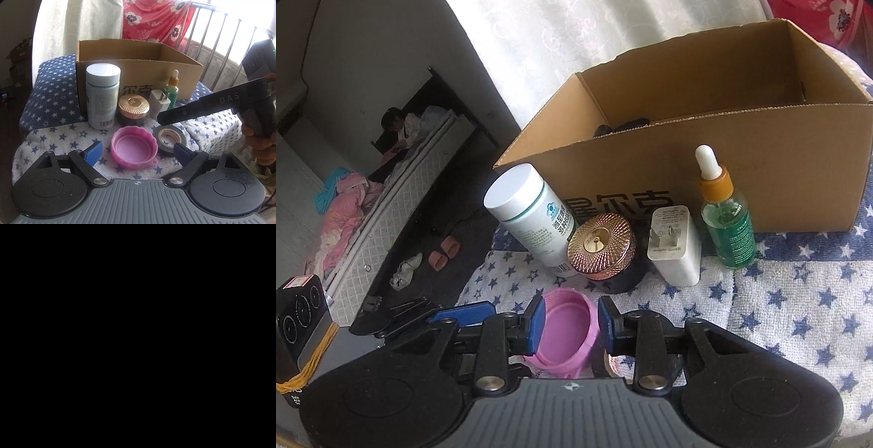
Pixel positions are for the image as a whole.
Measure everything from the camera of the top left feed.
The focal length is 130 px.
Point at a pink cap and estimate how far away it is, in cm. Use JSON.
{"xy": [133, 146], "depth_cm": 19.9}
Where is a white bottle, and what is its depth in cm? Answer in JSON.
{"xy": [102, 96], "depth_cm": 17.6}
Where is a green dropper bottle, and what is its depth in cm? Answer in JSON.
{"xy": [172, 86], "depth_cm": 26.2}
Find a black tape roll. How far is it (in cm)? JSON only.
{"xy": [170, 138], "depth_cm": 23.6}
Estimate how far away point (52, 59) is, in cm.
43.8
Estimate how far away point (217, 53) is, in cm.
89.4
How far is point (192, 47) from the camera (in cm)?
110.4
